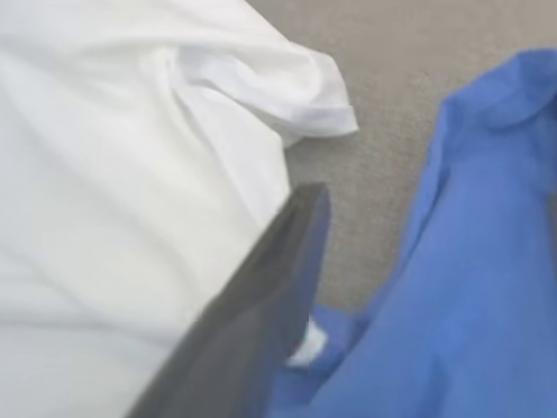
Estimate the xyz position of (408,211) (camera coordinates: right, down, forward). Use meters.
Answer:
(0.048, 0.002, 0.204)

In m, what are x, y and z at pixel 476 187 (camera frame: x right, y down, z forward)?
(0.071, -0.007, 0.192)

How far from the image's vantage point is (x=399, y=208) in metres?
0.206

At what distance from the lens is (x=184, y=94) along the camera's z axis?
0.183 m

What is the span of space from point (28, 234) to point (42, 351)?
38mm

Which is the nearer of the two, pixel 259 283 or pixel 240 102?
pixel 259 283

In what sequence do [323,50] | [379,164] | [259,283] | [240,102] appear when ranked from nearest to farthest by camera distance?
[259,283]
[240,102]
[379,164]
[323,50]

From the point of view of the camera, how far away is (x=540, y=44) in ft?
0.817

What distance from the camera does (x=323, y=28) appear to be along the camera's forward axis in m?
0.269

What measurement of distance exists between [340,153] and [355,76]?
1.77 inches

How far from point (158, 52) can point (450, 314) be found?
126mm

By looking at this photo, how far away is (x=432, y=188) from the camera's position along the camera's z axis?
7.39 inches

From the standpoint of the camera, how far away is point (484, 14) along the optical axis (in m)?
0.267

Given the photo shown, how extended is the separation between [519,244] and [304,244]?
12.2 cm

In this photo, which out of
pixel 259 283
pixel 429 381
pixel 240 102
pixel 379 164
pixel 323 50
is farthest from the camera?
pixel 323 50

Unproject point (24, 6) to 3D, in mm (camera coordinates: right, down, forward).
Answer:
(-87, -71, 212)

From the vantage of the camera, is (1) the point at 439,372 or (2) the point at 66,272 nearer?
(1) the point at 439,372

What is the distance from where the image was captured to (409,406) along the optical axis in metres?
0.156

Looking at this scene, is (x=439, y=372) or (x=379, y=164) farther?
(x=379, y=164)

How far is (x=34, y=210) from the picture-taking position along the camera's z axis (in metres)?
0.207

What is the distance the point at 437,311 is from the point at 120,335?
3.91 inches

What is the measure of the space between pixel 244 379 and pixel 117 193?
12.5 cm

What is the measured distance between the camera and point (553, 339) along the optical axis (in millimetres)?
167
